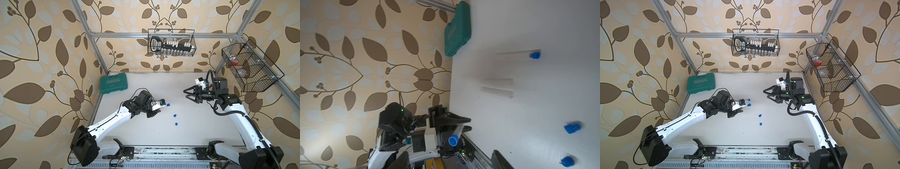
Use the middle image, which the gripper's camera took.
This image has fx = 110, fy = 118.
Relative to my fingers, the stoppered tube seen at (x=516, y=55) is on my right.
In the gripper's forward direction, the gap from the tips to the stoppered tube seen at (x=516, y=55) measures 0.298m.
